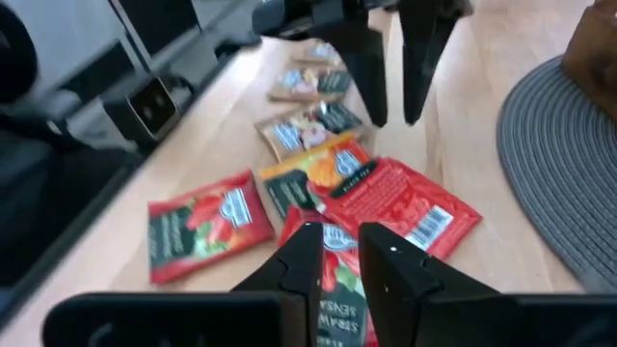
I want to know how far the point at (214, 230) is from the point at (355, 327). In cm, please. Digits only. 10.1
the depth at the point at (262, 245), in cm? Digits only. 18.8
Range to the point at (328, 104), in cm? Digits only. 27.8
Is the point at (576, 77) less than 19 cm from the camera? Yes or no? no
